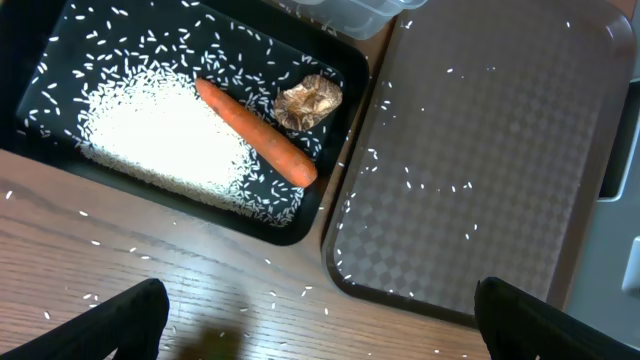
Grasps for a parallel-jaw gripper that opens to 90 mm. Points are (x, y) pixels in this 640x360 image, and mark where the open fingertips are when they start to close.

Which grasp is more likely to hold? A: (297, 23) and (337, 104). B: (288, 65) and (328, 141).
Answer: B

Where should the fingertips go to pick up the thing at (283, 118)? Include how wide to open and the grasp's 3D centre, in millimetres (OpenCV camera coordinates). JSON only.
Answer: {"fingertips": [[290, 75], [321, 134]], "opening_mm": 63, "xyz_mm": [-16, -71, 309]}

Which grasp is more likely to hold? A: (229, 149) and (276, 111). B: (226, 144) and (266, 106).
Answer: B

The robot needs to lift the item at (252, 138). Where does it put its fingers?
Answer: [[228, 157], [270, 101]]

